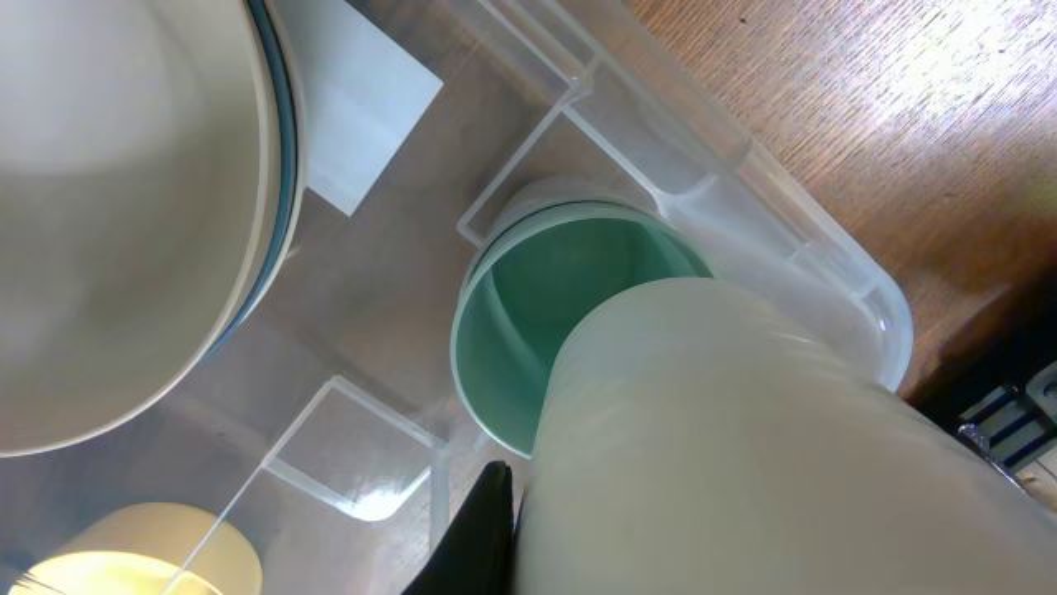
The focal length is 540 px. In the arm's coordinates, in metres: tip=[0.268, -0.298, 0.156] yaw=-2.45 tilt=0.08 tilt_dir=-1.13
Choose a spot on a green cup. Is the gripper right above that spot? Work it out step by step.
Green cup: at (588, 248)
Going straight down, the gripper lands at: (521, 245)
Offset right in the image: about 0.028 m
Offset up in the image: about 0.000 m
Image right, in the arm's axes = (cos(yaw), sin(yaw)) = (cos(-2.45), sin(-2.45)) = (-0.770, -0.638)
Image up, in the arm's axes = (-sin(yaw), cos(yaw)) = (0.638, -0.770)
Move = offset right * image right + offset up * image up = 0.028 * (-0.770, -0.638) + 0.000 * (0.638, -0.770) = (-0.022, -0.018) m
Target = tip + move = (0.268, -0.298) + (-0.022, -0.018) = (0.246, -0.316) m
Distance to move = sqrt((-0.022)^2 + (-0.018)^2) = 0.028 m
Lined up (within 0.02 m)? 0.028 >= 0.02, so no
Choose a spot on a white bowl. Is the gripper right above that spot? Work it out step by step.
White bowl: at (141, 141)
Going straight down, the gripper lands at: (521, 245)
Offset right in the image: about -0.148 m
Offset up in the image: about 0.046 m
Image right, in the arm's axes = (cos(yaw), sin(yaw)) = (cos(-2.45), sin(-2.45)) = (-0.770, -0.638)
Image up, in the arm's axes = (-sin(yaw), cos(yaw)) = (0.638, -0.770)
Move = offset right * image right + offset up * image up = -0.148 * (-0.770, -0.638) + 0.046 * (0.638, -0.770) = (0.143, 0.059) m
Target = tip + move = (0.268, -0.298) + (0.143, 0.059) = (0.411, -0.239) m
Distance to move = sqrt(0.143^2 + 0.059^2) = 0.155 m
Lined up (within 0.02 m)? 0.155 >= 0.02, so no
